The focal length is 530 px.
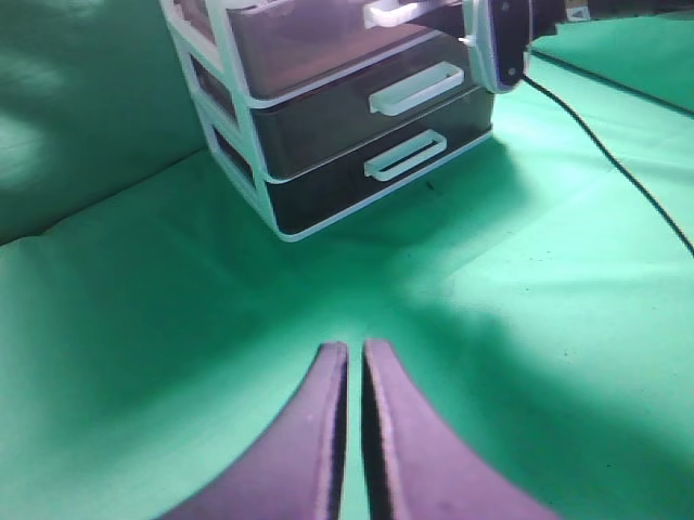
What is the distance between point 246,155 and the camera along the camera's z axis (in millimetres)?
596

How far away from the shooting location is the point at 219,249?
64.4 centimetres

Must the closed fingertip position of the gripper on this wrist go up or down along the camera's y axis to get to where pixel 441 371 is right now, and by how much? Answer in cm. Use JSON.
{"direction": "down", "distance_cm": 9.1}

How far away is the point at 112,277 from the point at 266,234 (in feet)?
0.605

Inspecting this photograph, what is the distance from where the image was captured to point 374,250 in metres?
0.621

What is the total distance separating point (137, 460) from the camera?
476 millimetres

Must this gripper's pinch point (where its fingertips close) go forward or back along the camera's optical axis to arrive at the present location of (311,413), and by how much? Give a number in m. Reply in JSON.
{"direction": "back", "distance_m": 0.034}

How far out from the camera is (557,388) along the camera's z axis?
48.7cm

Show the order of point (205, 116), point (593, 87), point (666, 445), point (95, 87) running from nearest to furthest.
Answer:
point (666, 445) < point (95, 87) < point (205, 116) < point (593, 87)

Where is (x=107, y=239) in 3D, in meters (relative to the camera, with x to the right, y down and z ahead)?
(-0.298, -0.003, 0.670)

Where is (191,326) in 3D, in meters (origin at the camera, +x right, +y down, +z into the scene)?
(-0.166, 0.090, 0.570)

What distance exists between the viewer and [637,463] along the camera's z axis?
438 mm

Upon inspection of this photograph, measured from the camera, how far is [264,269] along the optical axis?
61.7 centimetres

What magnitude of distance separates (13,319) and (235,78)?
1.218 feet

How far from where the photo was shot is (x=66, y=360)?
0.555 meters

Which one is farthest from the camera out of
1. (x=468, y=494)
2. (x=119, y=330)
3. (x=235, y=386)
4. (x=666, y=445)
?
(x=119, y=330)

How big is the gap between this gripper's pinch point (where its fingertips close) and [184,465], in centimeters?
41.2

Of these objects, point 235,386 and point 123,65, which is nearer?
point 235,386

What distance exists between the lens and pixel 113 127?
0.684 meters

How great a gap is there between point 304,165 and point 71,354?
0.313 m

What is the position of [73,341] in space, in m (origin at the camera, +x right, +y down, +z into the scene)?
(-0.290, 0.106, 0.570)

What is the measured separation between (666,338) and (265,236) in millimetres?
439

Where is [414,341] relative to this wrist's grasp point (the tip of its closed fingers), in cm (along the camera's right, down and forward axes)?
(6.6, 6.8, 41.3)

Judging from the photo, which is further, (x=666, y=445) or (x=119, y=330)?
(x=119, y=330)

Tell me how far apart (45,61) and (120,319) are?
300 mm

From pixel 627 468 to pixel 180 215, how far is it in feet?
1.824

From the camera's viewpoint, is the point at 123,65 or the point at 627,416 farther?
the point at 123,65
